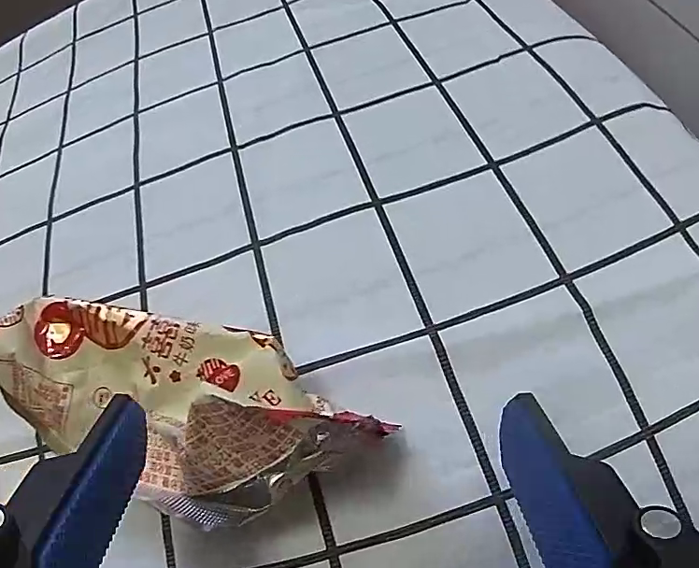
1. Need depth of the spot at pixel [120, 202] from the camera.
~0.198 meters
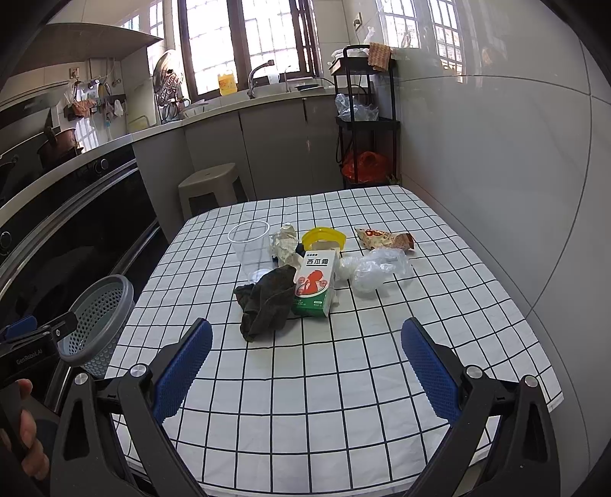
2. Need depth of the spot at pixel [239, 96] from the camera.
~1.415 meters
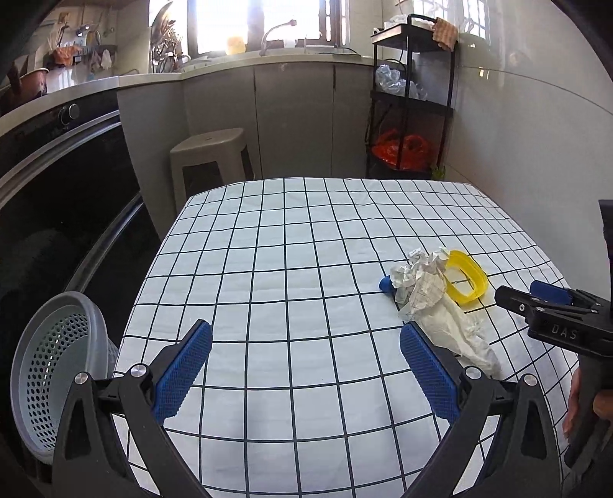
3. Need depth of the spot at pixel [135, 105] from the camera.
~0.492 meters
